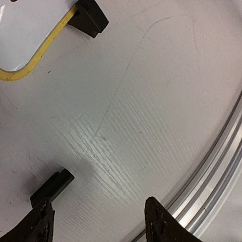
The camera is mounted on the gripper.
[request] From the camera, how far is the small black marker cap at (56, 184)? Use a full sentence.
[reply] In this image, the depth of the small black marker cap at (56, 184) is roughly 0.118 metres.
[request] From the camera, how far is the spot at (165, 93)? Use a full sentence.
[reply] In this image, the depth of the spot at (165, 93) is roughly 0.173 metres.
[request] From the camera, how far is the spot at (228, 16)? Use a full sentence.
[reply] In this image, the depth of the spot at (228, 16) is roughly 0.266 metres.
